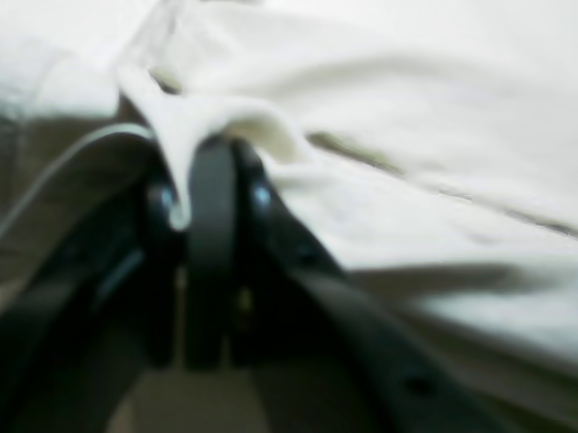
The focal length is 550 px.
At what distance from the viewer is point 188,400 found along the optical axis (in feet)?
0.769

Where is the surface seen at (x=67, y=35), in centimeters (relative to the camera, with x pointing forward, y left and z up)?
(27.3, 11.7, 9.6)

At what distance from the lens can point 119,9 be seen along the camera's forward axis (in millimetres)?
286

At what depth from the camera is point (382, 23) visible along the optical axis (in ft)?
1.100

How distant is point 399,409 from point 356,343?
0.036 feet

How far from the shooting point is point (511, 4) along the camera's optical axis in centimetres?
37.0

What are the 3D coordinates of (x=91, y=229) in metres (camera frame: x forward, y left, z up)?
(0.090, 0.034, -0.002)

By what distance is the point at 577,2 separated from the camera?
387mm

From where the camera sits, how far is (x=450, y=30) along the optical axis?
34.9 centimetres

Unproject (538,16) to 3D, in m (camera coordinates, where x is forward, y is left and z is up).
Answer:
(0.373, -0.153, 0.126)

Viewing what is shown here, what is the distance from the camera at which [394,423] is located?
6.2 cm

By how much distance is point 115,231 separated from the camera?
0.090 metres

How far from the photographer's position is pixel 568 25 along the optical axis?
0.378 m
